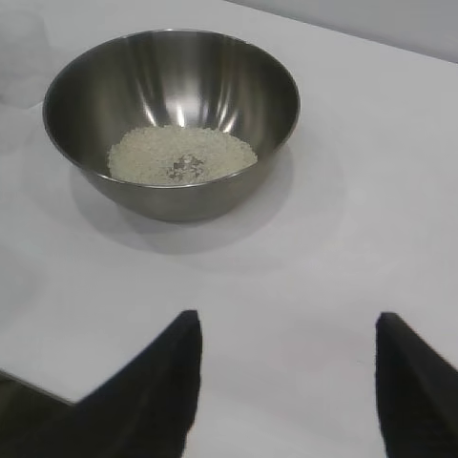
(1) teleop here, will the bowl near (x=194, y=78) fit between the pads at 10 cm open?
Solution: no
(2) Depth to the bowl near (x=194, y=78), please. Give it in cm. Leave out the unit.
Solution: 50.5
